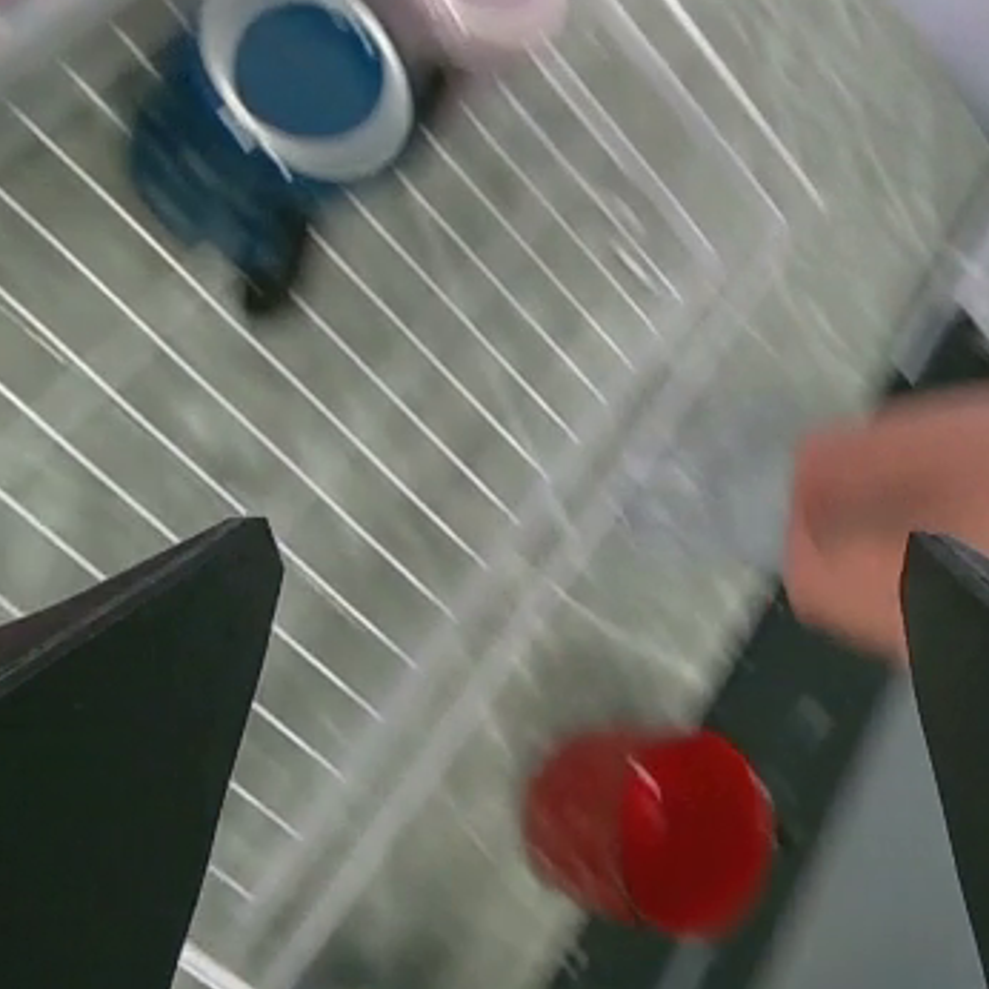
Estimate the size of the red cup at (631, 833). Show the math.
True size ~ 11.4 cm
Opposite edges: (524, 833), (773, 833)
Size in pixels = 773 - 524 = 249 px
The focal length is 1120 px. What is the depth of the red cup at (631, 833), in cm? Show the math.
Distance from the camera = focal length * true size / size in pixels = 1120 * 11.4 / 249 = 51.3 cm
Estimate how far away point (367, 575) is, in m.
0.51
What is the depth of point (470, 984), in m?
0.51
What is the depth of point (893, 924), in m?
0.66
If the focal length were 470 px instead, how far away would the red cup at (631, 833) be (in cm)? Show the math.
Distance from the camera = focal length * true size / size in pixels = 470 * 11.4 / 249 = 21.5 cm
